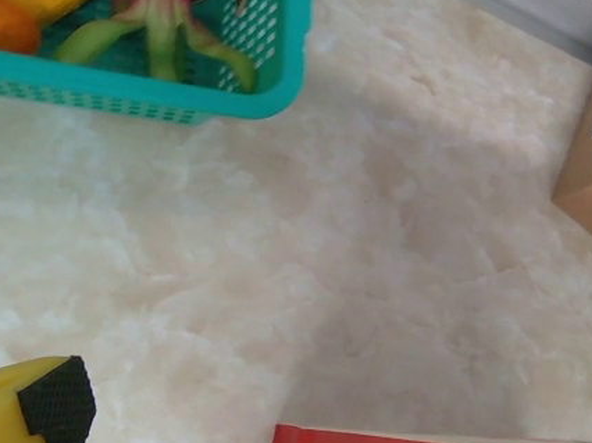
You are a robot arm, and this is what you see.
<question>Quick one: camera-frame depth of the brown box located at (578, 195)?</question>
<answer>I'd say 48.2cm.</answer>
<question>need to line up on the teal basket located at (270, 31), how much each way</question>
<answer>Go 5.4cm left and 1.3cm up.</answer>
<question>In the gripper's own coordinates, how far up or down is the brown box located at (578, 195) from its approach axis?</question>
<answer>Go 14.4cm down.</answer>
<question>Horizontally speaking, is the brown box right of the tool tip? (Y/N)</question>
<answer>Y</answer>
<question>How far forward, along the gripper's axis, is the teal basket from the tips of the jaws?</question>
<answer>Around 27.0cm forward.</answer>
